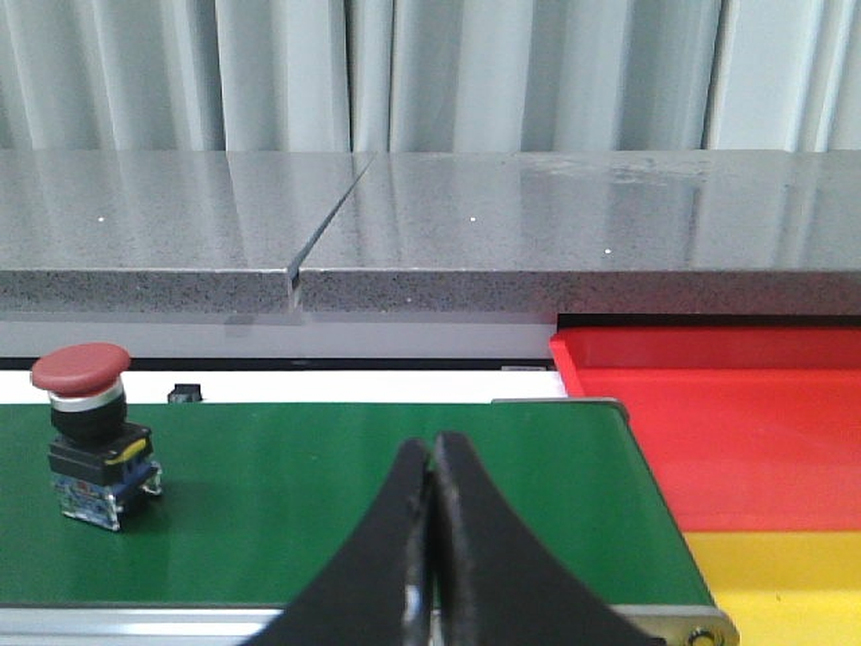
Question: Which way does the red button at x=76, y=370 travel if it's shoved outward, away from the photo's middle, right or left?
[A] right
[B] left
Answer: [B] left

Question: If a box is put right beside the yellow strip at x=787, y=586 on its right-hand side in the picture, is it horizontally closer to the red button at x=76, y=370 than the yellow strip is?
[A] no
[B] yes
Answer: [A] no

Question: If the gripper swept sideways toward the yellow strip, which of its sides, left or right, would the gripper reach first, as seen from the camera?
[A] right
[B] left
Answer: [B] left

